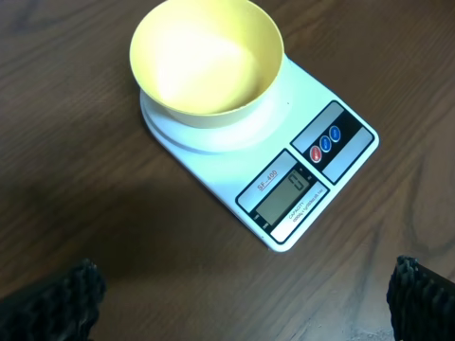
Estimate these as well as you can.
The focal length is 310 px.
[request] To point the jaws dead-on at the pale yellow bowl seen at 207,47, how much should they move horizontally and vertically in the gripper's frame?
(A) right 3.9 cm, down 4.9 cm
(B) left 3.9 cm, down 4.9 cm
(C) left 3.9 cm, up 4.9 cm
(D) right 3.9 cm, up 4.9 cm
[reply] (C)
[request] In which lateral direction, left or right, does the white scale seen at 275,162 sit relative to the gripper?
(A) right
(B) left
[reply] (A)
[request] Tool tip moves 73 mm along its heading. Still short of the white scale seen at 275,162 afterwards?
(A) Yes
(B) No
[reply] (A)
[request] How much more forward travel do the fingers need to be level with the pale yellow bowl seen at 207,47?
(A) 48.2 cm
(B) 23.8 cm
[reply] (B)
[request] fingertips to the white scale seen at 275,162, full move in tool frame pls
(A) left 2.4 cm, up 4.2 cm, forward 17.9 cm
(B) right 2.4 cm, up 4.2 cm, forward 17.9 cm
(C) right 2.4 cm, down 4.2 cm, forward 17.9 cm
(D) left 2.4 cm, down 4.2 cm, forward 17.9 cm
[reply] (C)
